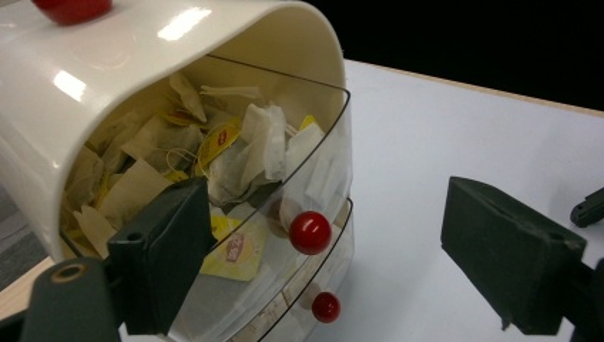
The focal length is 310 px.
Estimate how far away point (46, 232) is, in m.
0.061
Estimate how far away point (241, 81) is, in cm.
17.5
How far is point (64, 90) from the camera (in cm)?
8.1
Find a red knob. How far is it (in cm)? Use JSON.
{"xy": [325, 304], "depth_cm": 19.1}
